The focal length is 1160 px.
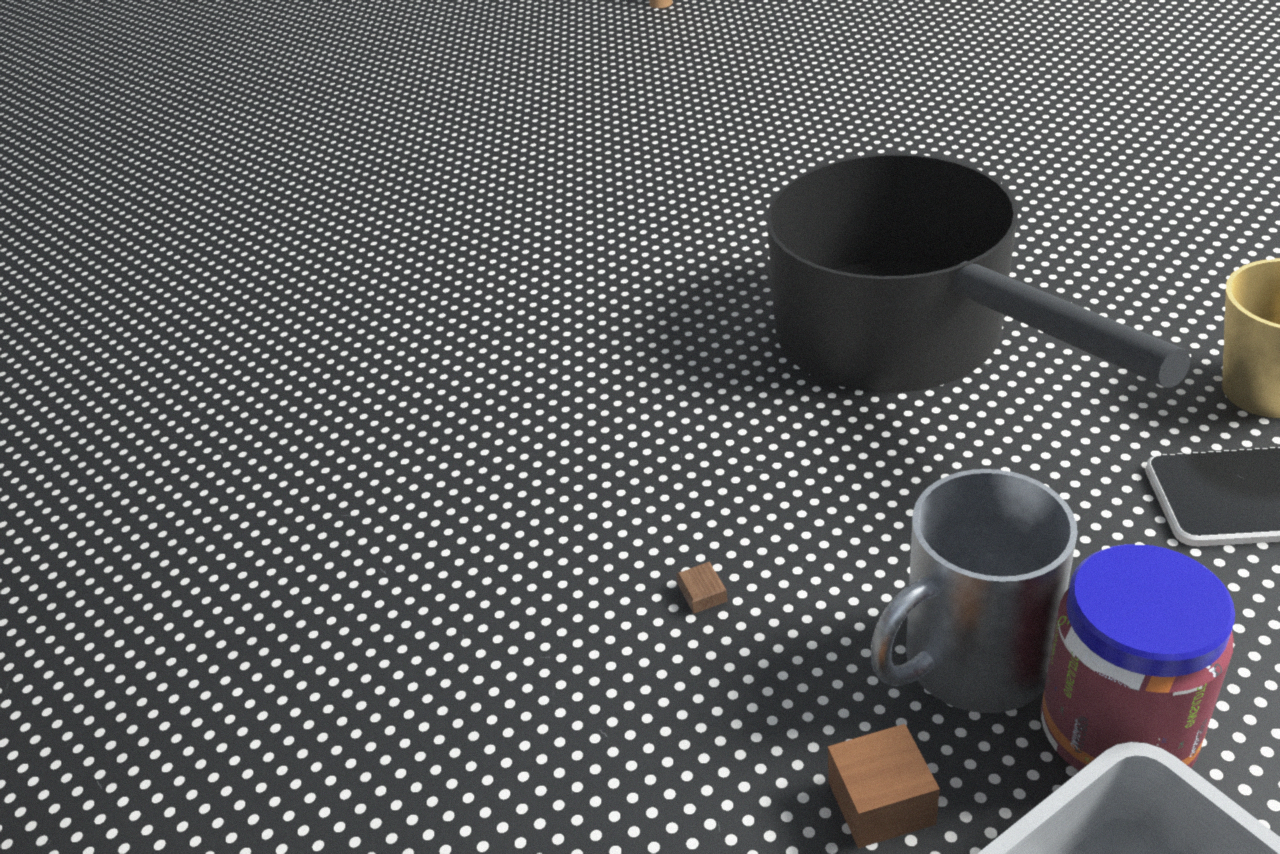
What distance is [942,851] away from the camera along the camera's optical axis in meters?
0.540

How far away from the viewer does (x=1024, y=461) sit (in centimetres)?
73.2

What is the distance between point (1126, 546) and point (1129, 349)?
0.436 ft

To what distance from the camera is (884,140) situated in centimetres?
108.2

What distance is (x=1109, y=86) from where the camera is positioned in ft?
3.652

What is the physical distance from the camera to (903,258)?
91.2 cm

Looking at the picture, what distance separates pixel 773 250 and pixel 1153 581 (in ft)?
1.198

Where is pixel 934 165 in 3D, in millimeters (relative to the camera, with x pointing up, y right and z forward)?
(193, 217, 854)

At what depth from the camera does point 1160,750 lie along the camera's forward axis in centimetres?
50.7

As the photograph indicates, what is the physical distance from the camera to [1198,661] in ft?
1.615

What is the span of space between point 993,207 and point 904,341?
0.138 meters

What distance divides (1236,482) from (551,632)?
0.414m

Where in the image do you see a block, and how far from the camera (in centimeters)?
(882, 785), 53.6 centimeters

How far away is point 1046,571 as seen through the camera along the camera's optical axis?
20.95 inches

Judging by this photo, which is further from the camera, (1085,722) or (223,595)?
(223,595)

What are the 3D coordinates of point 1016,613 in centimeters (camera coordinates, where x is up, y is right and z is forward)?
(-8.8, 17.7, 54.5)

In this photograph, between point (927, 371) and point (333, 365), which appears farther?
point (333, 365)

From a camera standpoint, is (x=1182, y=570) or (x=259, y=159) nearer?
(x=1182, y=570)

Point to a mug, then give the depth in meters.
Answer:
(976, 615), 0.550 meters
